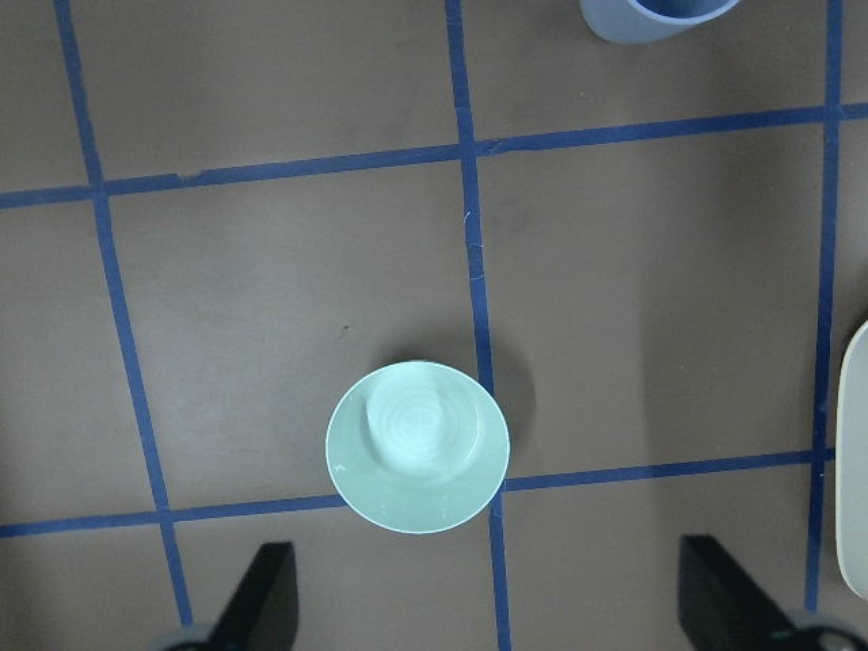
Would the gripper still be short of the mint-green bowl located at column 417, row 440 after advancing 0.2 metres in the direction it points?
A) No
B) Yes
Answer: B
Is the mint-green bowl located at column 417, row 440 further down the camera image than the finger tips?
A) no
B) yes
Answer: A
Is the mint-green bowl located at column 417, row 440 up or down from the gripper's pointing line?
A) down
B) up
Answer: A
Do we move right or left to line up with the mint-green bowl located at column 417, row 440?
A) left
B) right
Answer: A
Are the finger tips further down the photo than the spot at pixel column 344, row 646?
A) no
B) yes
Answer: A
